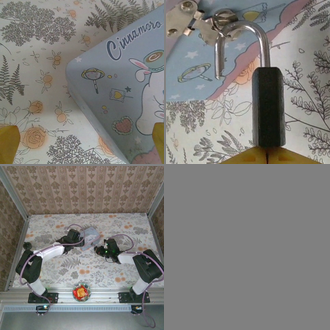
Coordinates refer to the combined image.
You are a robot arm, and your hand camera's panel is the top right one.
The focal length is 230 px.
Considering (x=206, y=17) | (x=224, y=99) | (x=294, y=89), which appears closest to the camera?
(x=206, y=17)

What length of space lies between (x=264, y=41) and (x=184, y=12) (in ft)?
0.123

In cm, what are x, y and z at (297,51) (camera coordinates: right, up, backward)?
(2.9, 1.8, -13.3)

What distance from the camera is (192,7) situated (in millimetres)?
98

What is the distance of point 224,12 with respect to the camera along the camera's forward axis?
0.354 feet

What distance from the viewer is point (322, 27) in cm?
12.1

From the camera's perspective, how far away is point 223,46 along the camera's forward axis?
114mm

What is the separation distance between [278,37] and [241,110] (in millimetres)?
60

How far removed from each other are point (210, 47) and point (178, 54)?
0.058 feet

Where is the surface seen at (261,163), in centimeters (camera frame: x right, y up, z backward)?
(0.4, -2.7, -7.7)

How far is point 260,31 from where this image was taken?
10.8 cm

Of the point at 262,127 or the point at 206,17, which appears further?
the point at 206,17

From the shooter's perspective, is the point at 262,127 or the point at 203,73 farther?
the point at 203,73

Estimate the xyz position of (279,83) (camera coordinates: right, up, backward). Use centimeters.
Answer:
(1.2, 0.0, -9.0)

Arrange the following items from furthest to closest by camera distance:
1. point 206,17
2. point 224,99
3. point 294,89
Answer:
point 224,99
point 294,89
point 206,17

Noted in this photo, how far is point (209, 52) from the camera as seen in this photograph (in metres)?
0.134

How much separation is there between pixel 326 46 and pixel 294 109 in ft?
0.133

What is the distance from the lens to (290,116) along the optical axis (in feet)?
0.448

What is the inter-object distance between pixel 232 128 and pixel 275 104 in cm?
9.6

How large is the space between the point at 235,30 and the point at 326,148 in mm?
76

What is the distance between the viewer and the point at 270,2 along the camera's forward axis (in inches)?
4.58

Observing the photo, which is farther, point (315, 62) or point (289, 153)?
point (315, 62)

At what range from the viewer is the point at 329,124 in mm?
118
